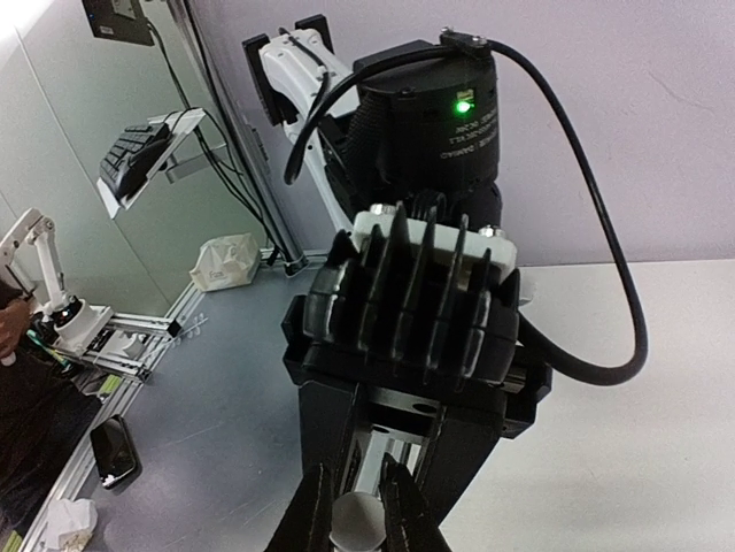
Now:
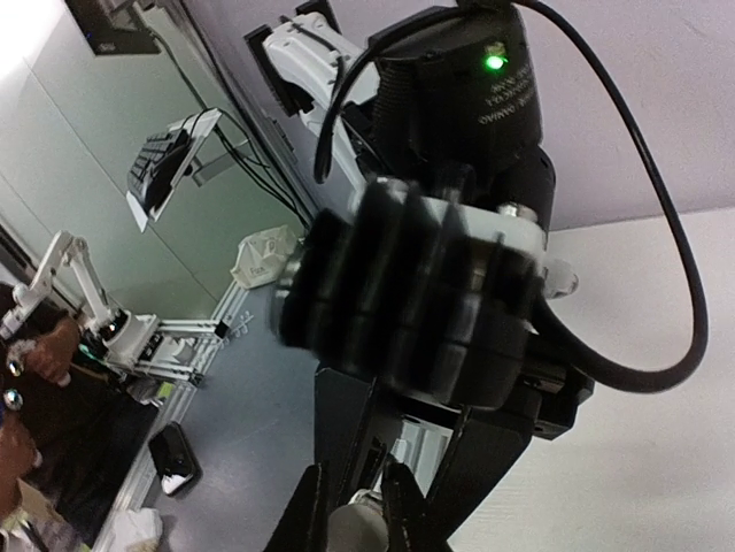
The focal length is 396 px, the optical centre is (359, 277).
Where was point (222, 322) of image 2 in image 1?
[175, 321]
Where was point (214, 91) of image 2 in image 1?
[200, 91]
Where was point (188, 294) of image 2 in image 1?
[142, 292]
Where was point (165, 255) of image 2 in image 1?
[124, 250]
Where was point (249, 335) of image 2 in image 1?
[201, 337]
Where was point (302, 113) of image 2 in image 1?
[286, 124]
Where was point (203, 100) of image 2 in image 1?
[187, 99]
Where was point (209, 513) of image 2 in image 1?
[146, 509]
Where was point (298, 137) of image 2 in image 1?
[275, 147]
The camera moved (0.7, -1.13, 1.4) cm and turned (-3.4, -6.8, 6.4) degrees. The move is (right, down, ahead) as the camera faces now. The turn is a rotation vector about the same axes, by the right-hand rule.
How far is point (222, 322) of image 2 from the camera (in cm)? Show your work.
Match in image 1: (175, 321)
Lens distortion: too large to triangulate
Depth by eye ~ 78.0 cm
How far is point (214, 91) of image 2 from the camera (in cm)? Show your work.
Match in image 1: (200, 91)
Lens distortion: too large to triangulate
Depth by eye ~ 59.0 cm
